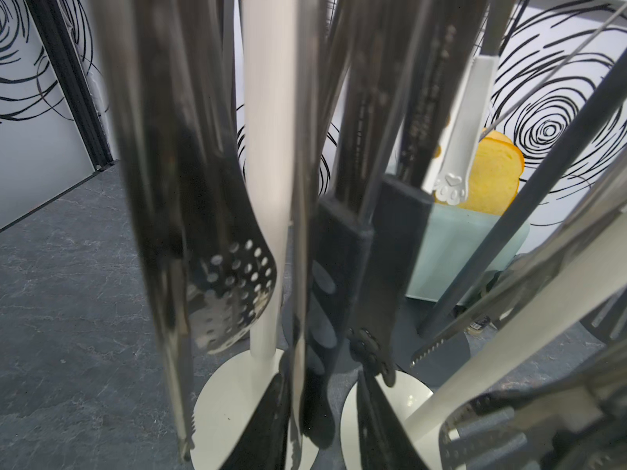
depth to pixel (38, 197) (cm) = 52.6
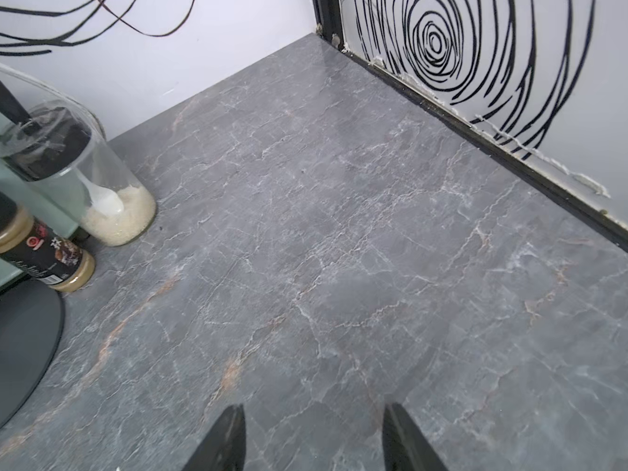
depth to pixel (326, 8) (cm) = 46.9
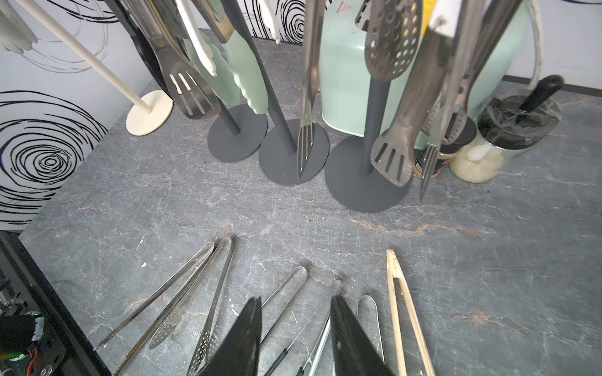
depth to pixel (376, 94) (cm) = 20.5
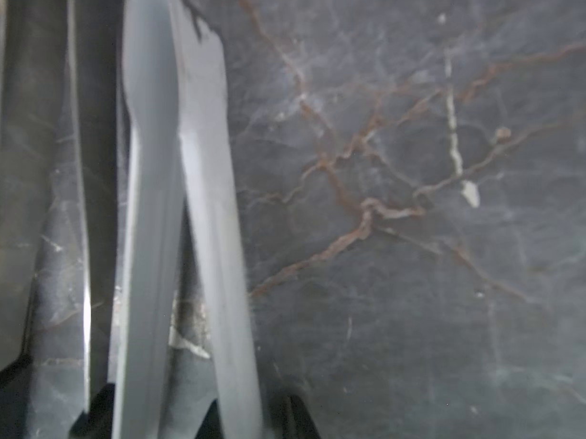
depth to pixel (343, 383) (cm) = 9.2
